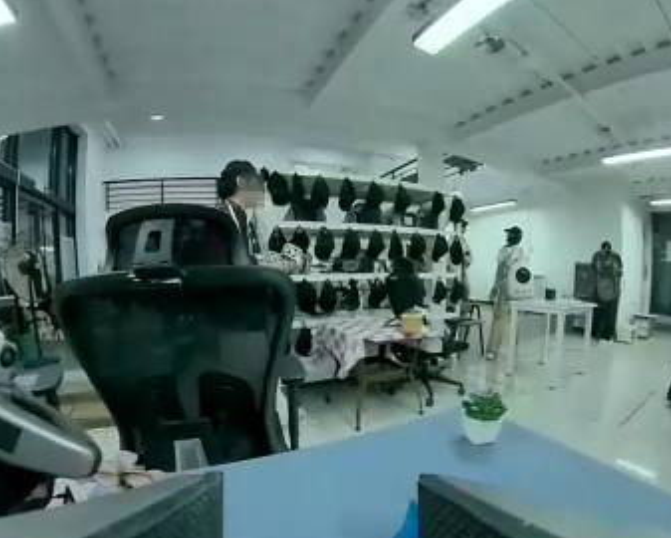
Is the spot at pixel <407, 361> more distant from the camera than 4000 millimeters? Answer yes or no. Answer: no
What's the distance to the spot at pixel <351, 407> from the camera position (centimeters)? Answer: 213.0 centimeters
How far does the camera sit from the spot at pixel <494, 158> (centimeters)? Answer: 419.8 centimeters
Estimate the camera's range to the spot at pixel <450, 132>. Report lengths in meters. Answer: 3.795 meters
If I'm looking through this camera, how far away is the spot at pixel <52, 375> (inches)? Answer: 27.9 inches
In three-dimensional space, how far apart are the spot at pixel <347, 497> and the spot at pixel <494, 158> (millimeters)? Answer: 4924 millimeters
